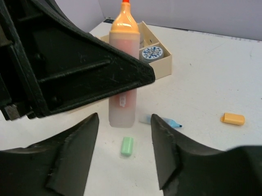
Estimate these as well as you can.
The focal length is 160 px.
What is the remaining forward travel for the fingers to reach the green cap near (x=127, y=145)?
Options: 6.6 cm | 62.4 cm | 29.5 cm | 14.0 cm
6.6 cm
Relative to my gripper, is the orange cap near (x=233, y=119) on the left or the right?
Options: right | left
right
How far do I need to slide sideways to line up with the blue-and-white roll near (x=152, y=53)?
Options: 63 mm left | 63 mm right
63 mm right
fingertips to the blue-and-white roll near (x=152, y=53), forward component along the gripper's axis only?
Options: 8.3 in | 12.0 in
12.0 in
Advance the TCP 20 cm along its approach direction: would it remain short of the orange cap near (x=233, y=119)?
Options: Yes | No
No
